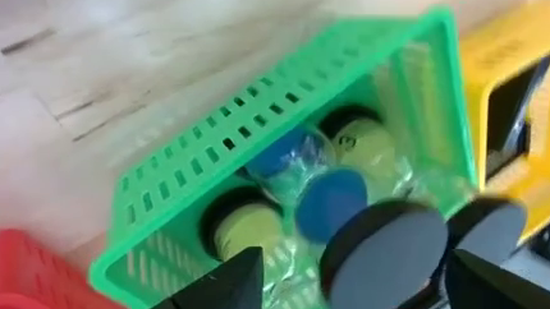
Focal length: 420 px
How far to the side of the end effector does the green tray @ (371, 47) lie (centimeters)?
right: 0.9
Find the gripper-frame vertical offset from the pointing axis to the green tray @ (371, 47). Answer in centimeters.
up: 5.3
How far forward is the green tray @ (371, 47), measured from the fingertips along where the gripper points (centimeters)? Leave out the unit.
6.1
